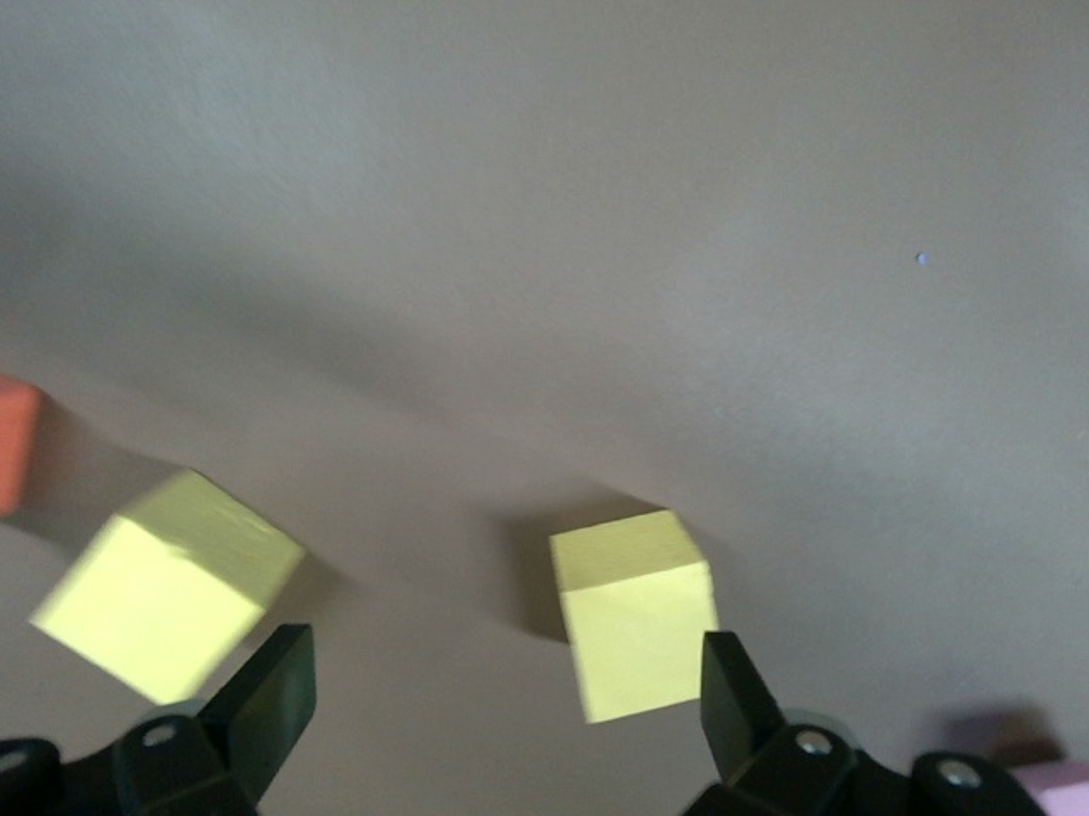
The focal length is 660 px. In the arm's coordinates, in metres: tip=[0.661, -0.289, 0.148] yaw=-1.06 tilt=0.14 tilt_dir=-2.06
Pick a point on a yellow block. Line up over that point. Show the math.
Yellow block: pixel (633, 577)
Where the gripper would land: (503, 481)
Gap right in the picture ≈ 0.051 m
Gap up in the picture ≈ -0.024 m
Picture right, in the arm's axes = (cos(yaw), sin(yaw)) = (cos(-1.06), sin(-1.06)) = (0.489, -0.872)
Picture up, in the arm's axes = (-sin(yaw), cos(yaw)) = (0.872, 0.489)
Move = gap right · picture right + gap up · picture up = 0.051 · (0.489, -0.872) + (-0.024) · (0.872, 0.489) = (0.004, -0.056) m
Goal = tip + move = (0.661, -0.289) + (0.004, -0.056) = (0.665, -0.345) m
Length of the move = √(0.004² + (-0.056)²) = 0.056 m
Lined up before moving (within 0.02 m)? 0.056 ≥ 0.02, so no
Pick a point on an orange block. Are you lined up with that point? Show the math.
Orange block: pixel (21, 400)
Where the gripper would land: (503, 481)
Gap right in the picture ≈ -0.205 m
Gap up in the picture ≈ 0.048 m
Picture right, in the arm's axes = (cos(yaw), sin(yaw)) = (cos(-1.06), sin(-1.06)) = (0.489, -0.872)
Picture up, in the arm's axes = (-sin(yaw), cos(yaw)) = (0.872, 0.489)
Move = gap right · picture right + gap up · picture up = -0.205 · (0.489, -0.872) + 0.048 · (0.872, 0.489) = (-0.058, 0.202) m
Goal = tip + move = (0.661, -0.289) + (-0.058, 0.202) = (0.603, -0.087) m
Length of the move = √((-0.058)² + 0.202²) = 0.210 m
Lined up (within 0.02 m)? 0.210 ≥ 0.02, so no
